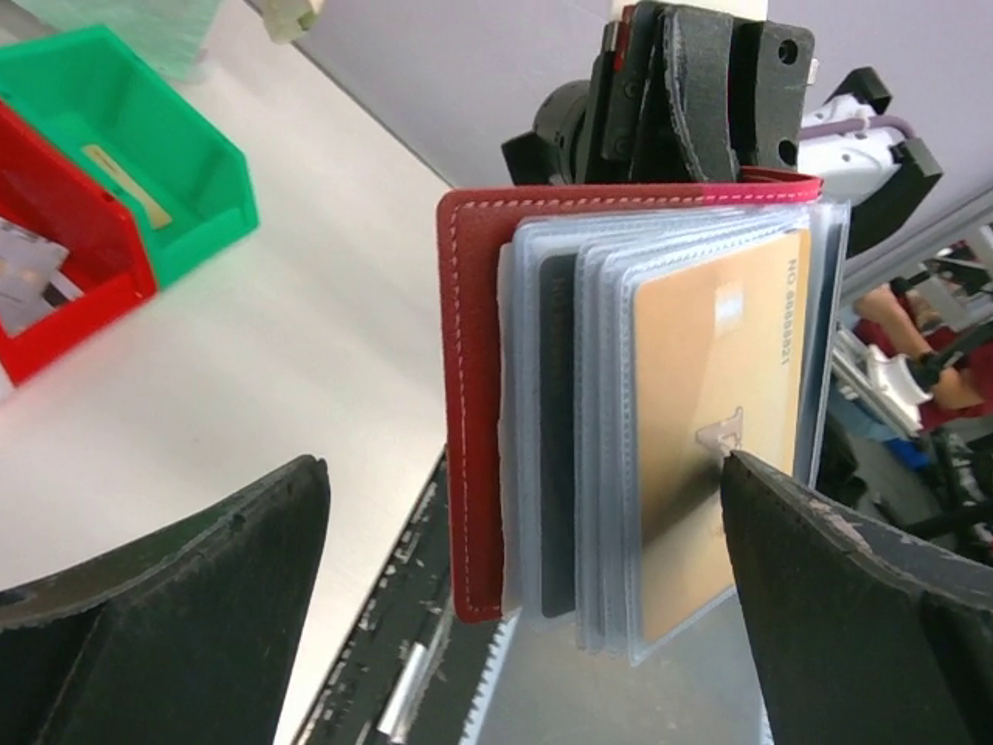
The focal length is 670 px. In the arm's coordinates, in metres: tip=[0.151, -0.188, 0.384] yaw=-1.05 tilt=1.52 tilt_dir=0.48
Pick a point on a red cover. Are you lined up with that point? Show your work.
Red cover: at (480, 216)
Going straight down, the gripper lands at: (522, 458)
Offset right in the picture: about -0.030 m
Offset up in the picture: about 0.034 m
Picture right, in the arm's axes = (cos(yaw), sin(yaw)) = (cos(-1.05), sin(-1.05)) = (0.498, -0.867)
Picture up, in the arm's axes = (-sin(yaw), cos(yaw)) = (0.867, 0.498)
Move = offset right * picture right + offset up * picture up = -0.030 * (0.498, -0.867) + 0.034 * (0.867, 0.498) = (0.015, 0.043) m
New position = tip + move = (0.151, -0.188) + (0.015, 0.043) = (0.166, -0.145) m
Length of the move = sqrt(0.015^2 + 0.043^2) = 0.046 m
Lined up (within 0.02 m)? 0.046 >= 0.02, so no
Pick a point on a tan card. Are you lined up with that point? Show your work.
Tan card: at (719, 311)
Going straight down, the gripper lands at: (522, 458)
Offset right in the picture: about 0.019 m
Offset up in the picture: about 0.020 m
Picture right, in the arm's axes = (cos(yaw), sin(yaw)) = (cos(-1.05), sin(-1.05)) = (0.498, -0.867)
Picture up, in the arm's axes = (-sin(yaw), cos(yaw)) = (0.867, 0.498)
Move = offset right * picture right + offset up * picture up = 0.019 * (0.498, -0.867) + 0.020 * (0.867, 0.498) = (0.027, -0.007) m
New position = tip + move = (0.151, -0.188) + (0.027, -0.007) = (0.178, -0.195) m
Length of the move = sqrt(0.027^2 + (-0.007)^2) = 0.028 m
Lined up (within 0.02 m)? 0.028 >= 0.02, so no
